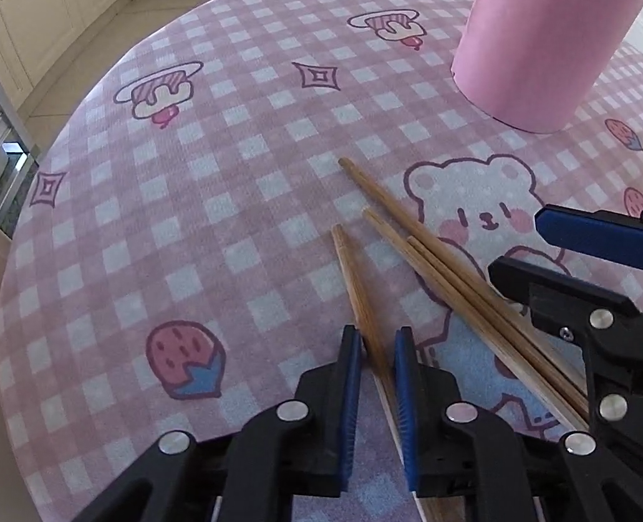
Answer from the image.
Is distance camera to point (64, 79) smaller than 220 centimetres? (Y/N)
Y
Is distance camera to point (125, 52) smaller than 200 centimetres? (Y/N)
Y
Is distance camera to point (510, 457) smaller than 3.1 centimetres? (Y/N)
N
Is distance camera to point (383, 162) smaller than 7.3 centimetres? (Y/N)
N
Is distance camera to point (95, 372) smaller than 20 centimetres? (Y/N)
Y
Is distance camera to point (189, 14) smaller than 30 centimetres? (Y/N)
Y
